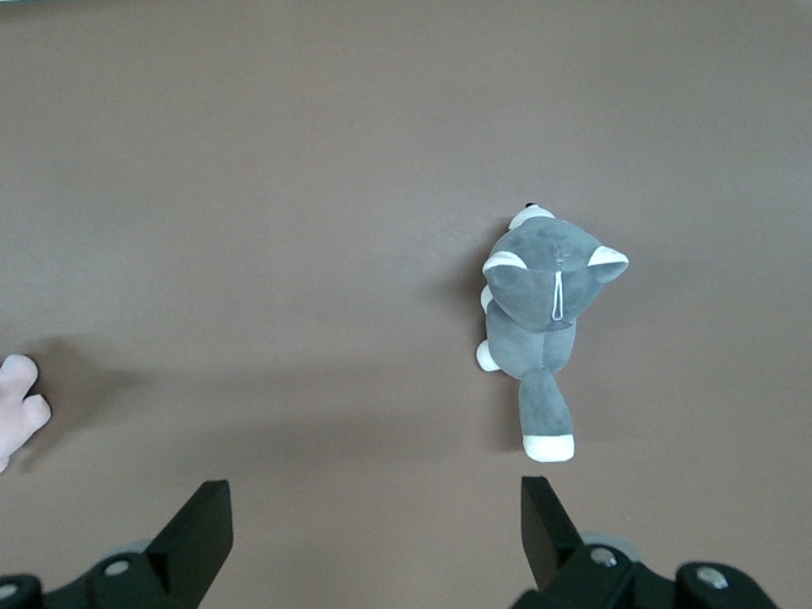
How far laterally do the gripper fingers have to travel to be aligned with the toy located at (548,267)? A rough figure will do. 146 mm right.
What is the depth gap between the gripper fingertips and the toy located at (548,267), along the approach direction only? A rough figure will do. 308 mm.
